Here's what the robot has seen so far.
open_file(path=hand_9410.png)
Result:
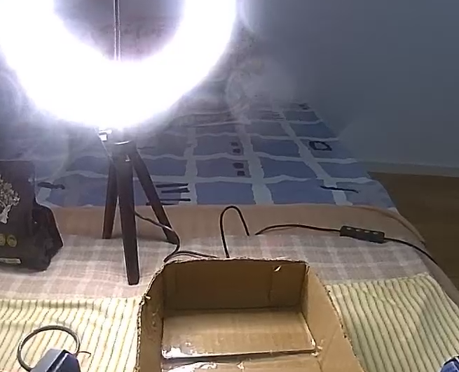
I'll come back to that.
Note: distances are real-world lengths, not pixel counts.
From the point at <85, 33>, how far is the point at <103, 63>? 0.045 m
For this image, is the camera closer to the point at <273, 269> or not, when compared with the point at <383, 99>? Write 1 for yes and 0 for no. 1
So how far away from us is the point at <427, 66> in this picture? 1.745 m
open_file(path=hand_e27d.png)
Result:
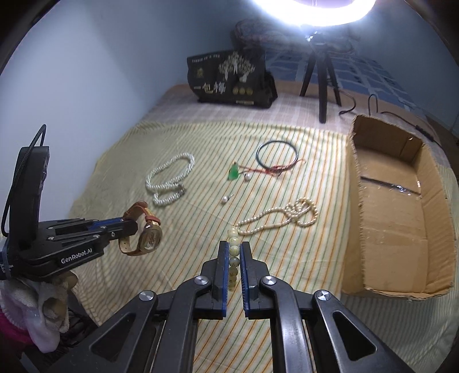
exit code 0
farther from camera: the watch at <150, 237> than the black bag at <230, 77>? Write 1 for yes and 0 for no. 0
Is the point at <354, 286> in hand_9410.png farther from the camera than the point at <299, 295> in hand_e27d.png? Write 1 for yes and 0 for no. 1
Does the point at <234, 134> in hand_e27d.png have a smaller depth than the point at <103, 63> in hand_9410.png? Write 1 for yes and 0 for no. 1
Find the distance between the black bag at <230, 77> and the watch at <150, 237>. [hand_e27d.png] 0.388 m
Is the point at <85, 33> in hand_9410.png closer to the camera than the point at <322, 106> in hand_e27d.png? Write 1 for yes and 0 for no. 0
